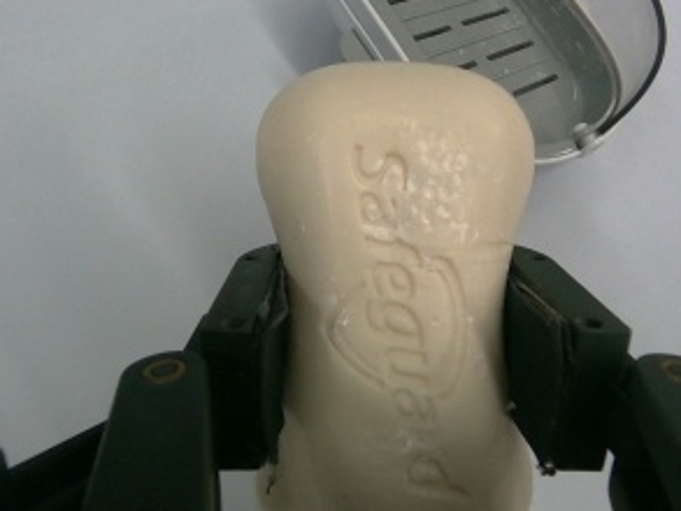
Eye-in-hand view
Query: between the point at (x=663, y=114) and the point at (x=324, y=159) which is further from camera
Result: I'd go with the point at (x=663, y=114).
Query: Guess how far the grey soap dish at (x=619, y=87) is from the lens.
Result: Around 16.5 centimetres.
Query: What's the camera depth reading for the point at (x=270, y=170)?
Result: I'd estimate 8.6 centimetres.
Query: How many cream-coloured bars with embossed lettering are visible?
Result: One
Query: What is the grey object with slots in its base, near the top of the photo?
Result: It appears to be a soap dish with drainage slots.
Query: How far does the camera sit from the point at (x=440, y=175)?
Result: The depth is 8.1 centimetres.
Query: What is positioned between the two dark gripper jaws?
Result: A bar of soap
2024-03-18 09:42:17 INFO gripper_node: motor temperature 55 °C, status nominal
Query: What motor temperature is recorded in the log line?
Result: 55 °C
